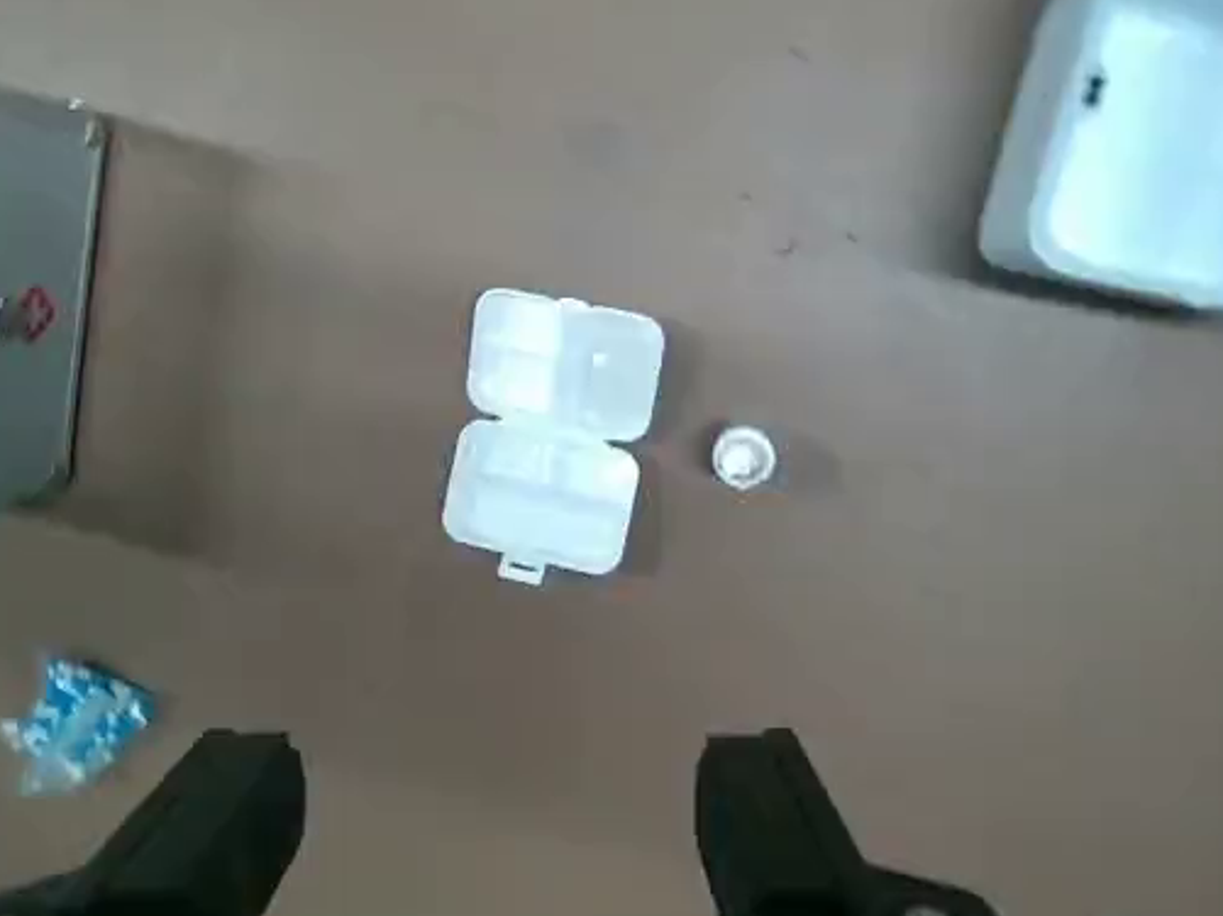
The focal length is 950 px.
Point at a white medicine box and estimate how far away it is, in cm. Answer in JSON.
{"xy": [562, 370], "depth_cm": 54.4}
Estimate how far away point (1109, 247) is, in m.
0.490
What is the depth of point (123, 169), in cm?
59.2
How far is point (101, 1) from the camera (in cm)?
57.5
